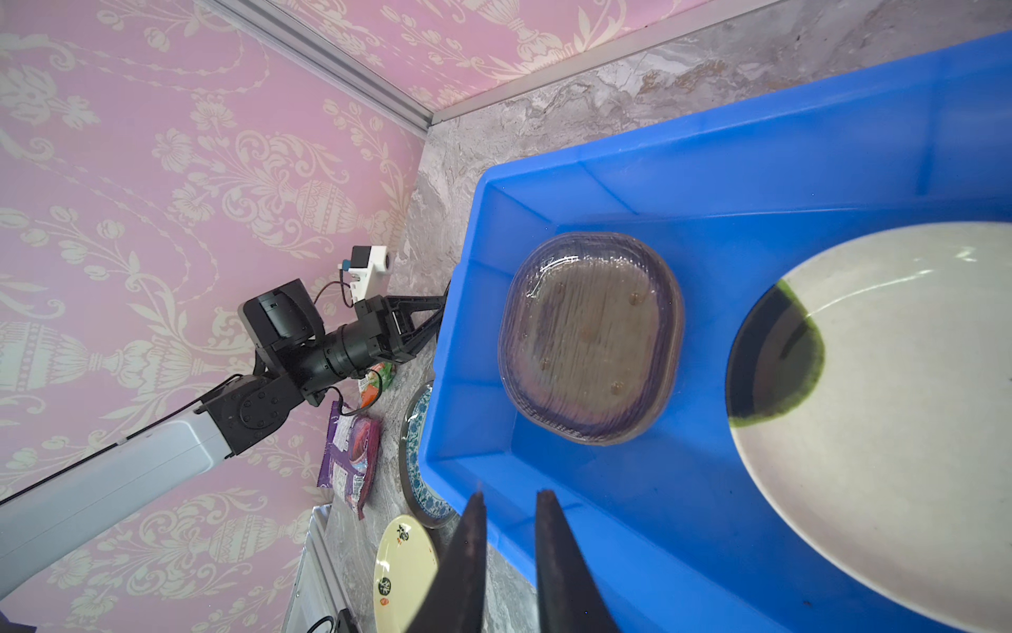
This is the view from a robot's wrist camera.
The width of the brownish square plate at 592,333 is 6 in.
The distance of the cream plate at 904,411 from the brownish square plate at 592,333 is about 7 in.
